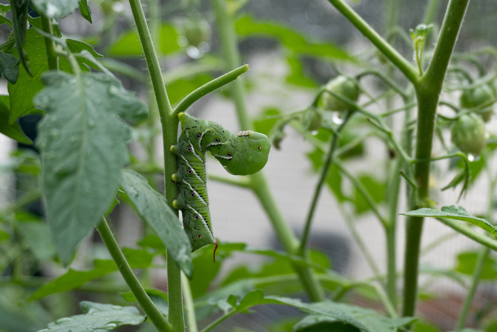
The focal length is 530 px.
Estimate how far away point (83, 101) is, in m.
0.155
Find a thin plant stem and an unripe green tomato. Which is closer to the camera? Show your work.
Thin plant stem: pixel (321, 183), depth ≈ 28.3 cm
Unripe green tomato: pixel (469, 134), depth ≈ 25.7 cm
Compare the depths: 25.7 < 28.3
Closer: unripe green tomato
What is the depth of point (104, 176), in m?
0.147
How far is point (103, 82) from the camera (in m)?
0.161
